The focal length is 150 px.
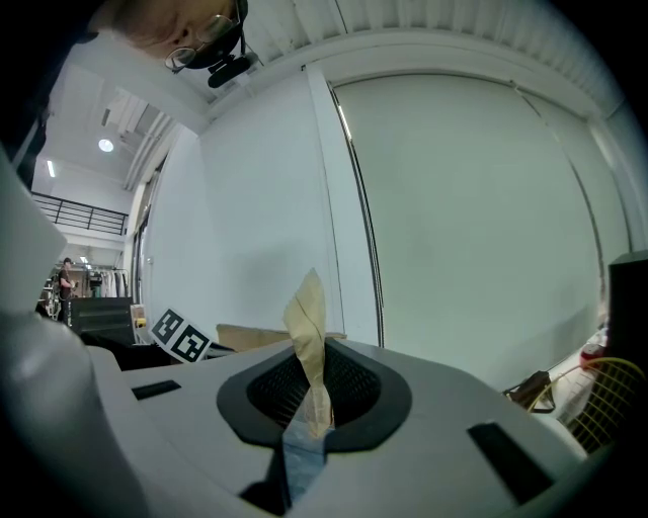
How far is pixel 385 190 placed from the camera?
0.608 meters

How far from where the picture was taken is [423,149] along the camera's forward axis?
56.9cm

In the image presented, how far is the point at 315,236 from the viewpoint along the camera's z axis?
0.519m

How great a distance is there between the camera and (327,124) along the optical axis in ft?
1.746

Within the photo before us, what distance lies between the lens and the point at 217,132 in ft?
2.923

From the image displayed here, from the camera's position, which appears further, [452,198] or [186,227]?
[186,227]

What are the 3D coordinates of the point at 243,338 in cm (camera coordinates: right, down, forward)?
(-32.5, 32.3, 53.8)

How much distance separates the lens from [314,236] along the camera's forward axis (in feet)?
1.706

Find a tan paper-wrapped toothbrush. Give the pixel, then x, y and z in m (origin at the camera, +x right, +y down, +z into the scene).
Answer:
(306, 314), at (-0.011, 0.036, 0.096)

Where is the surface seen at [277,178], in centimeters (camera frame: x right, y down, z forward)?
(-20.0, -35.0, 60.7)

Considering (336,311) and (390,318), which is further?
(390,318)

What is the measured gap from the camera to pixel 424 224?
547 millimetres

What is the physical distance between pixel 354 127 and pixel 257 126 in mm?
580

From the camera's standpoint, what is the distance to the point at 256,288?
57.3cm

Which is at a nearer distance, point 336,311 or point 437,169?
point 336,311

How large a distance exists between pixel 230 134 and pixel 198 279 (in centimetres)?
101.1

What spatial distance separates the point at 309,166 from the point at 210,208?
0.630 meters

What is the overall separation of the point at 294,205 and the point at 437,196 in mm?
603
